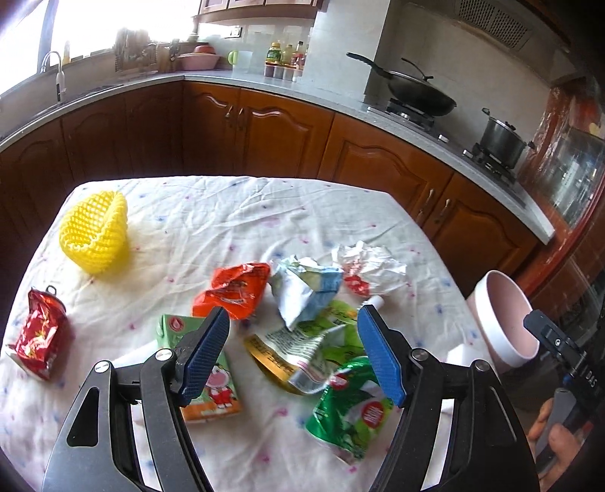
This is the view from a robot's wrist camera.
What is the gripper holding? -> nothing
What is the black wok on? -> The black wok is on the gas stove.
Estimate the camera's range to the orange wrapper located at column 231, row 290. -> 7.7 inches
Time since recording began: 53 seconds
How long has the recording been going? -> 53 seconds
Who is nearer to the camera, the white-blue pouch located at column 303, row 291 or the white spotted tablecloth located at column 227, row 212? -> the white-blue pouch
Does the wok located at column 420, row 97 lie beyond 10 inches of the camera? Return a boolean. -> true
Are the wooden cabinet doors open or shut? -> shut
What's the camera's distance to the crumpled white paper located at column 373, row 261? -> 9.2 inches
